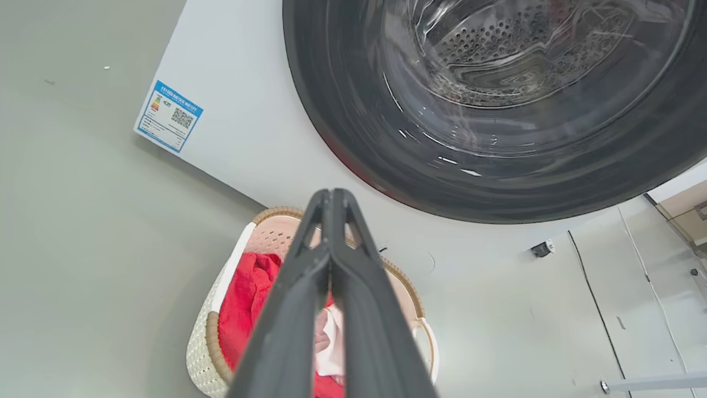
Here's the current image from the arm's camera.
Question: Which is at less depth: the point at <636, 379> or the point at <51, 382>?
[a] the point at <51, 382>
[b] the point at <636, 379>
Answer: [a] the point at <51, 382>

Question: Range to the point at <127, 221>?
[a] 2.5 in
[b] 19.2 in
[c] 4.9 in
[d] 9.7 in
Answer: [b] 19.2 in

Question: Could you figure out which of the point at <547, 103> and the point at <35, 396> is farther away?
[a] the point at <35, 396>
[b] the point at <547, 103>
Answer: [b] the point at <547, 103>

Question: How far away does the point at <565, 270> sit from the point where this was shot?
[a] 56.9 in
[b] 26.7 in
Answer: [a] 56.9 in

Question: the point at <240, 275> further than 30 in from cam
[a] No
[b] Yes
Answer: [a] No

